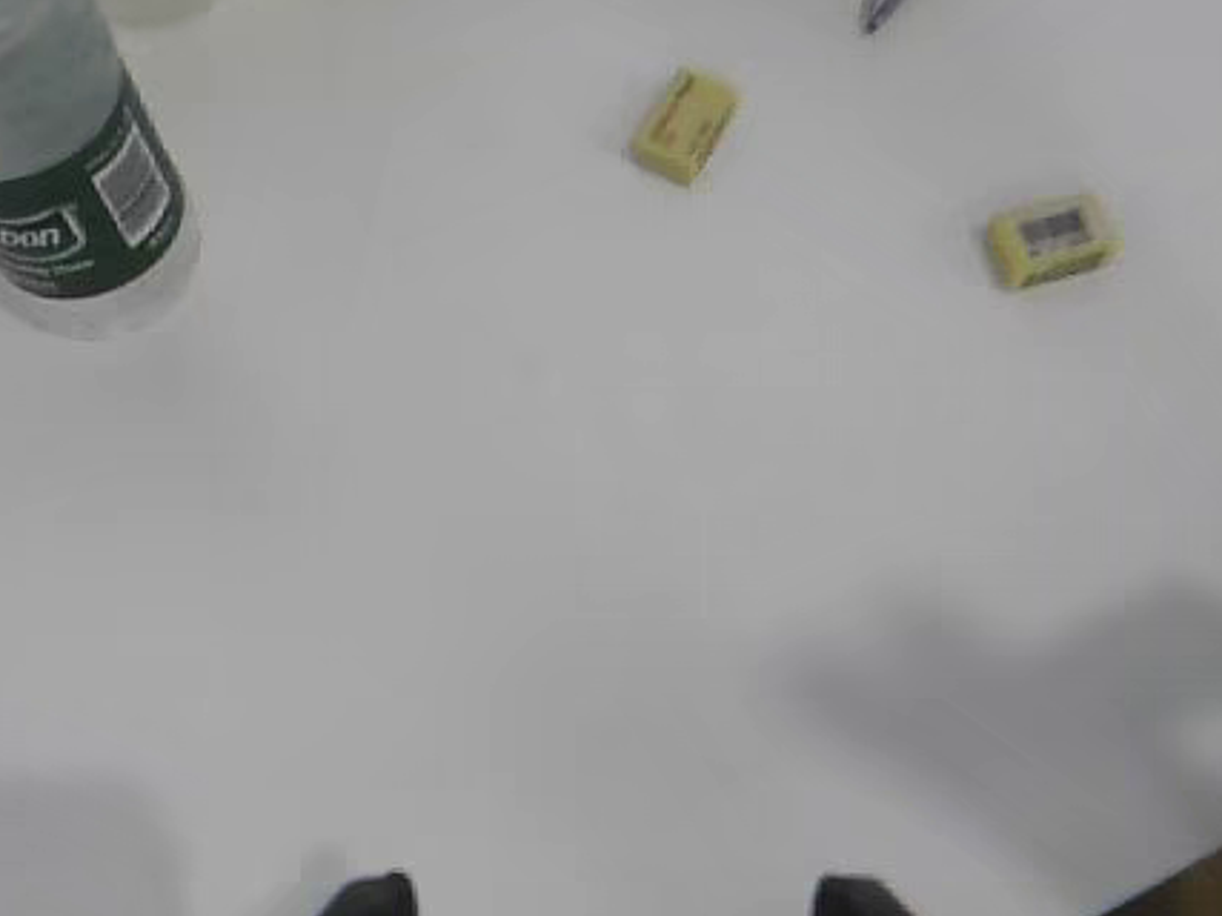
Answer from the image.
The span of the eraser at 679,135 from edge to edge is 21mm.
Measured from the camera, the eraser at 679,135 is 425mm away.
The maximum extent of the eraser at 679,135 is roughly 34mm.
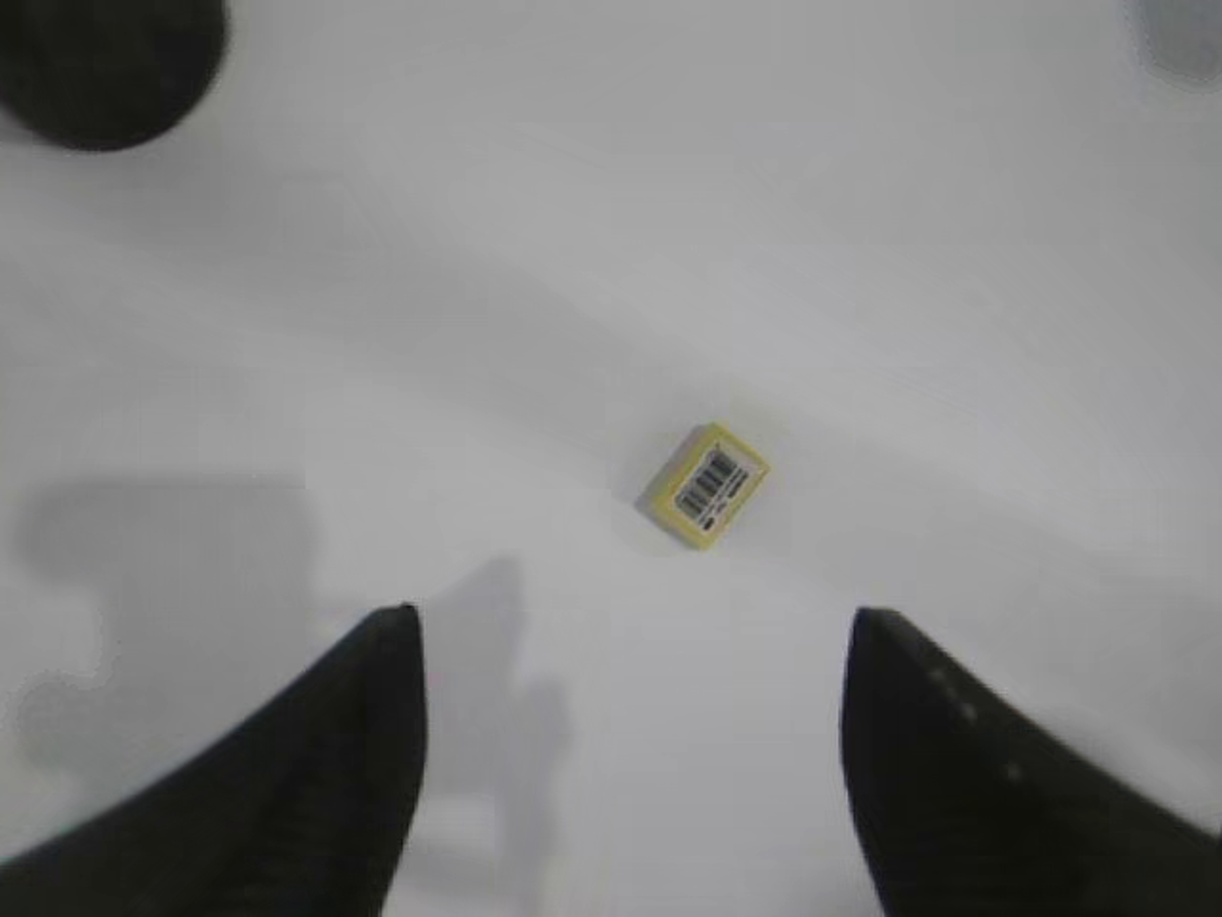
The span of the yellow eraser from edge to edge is 32mm.
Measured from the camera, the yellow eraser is 264mm away.
